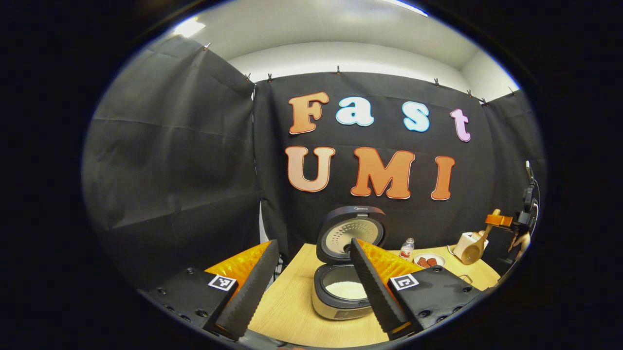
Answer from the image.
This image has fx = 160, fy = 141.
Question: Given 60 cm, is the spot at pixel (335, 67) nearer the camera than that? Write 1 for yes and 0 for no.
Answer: 0

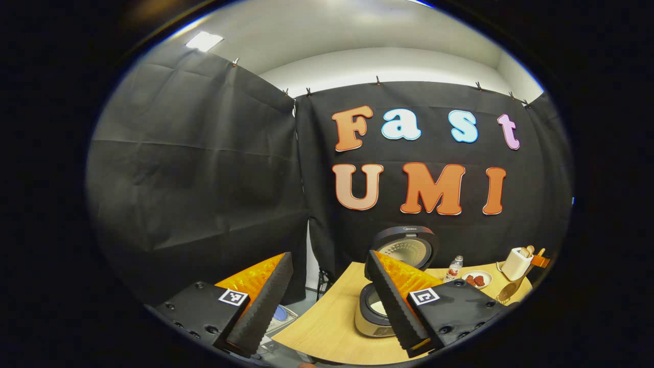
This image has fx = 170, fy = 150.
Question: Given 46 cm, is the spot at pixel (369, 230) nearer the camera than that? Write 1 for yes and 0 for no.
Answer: 0

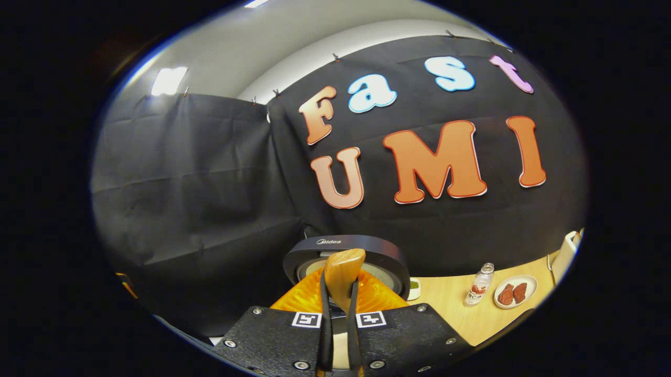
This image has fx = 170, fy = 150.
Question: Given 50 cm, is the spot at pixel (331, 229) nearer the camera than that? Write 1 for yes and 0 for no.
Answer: 0

